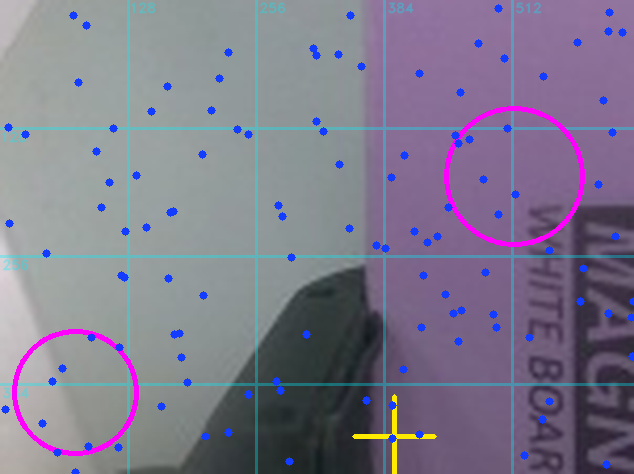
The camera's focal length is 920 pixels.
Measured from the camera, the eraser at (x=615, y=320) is 8.2cm away.
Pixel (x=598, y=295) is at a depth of 8.3cm.
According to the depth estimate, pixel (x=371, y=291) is 9.1cm from the camera.
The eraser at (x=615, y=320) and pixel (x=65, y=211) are 16.3cm apart.
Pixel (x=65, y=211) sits 22.3cm from the camera.
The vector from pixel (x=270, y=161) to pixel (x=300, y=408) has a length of 10.3cm.
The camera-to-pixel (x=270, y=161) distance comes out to 17.4cm.
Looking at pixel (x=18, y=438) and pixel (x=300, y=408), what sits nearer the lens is pixel (x=300, y=408).
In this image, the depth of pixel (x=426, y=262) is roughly 8.9cm.
